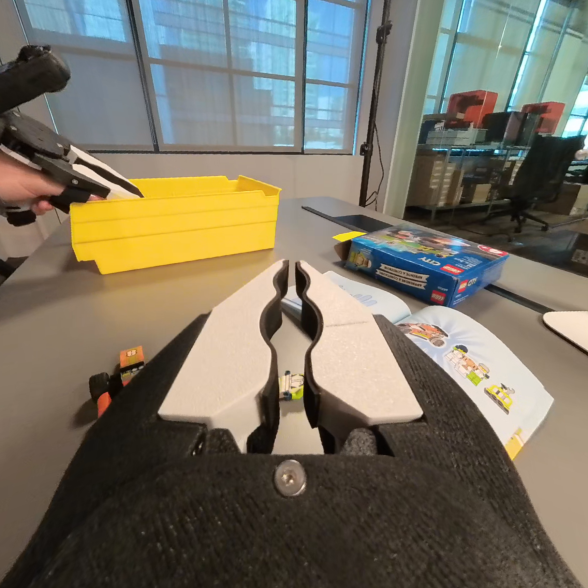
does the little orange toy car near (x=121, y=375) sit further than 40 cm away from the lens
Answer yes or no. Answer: No.
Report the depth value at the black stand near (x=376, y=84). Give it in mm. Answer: 831 mm.
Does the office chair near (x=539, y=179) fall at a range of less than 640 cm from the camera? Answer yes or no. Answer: Yes.
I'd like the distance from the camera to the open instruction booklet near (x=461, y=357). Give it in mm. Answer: 213 mm.
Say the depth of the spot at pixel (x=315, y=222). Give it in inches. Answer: 25.8 in.
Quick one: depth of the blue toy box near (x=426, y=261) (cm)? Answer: 33.3 cm.
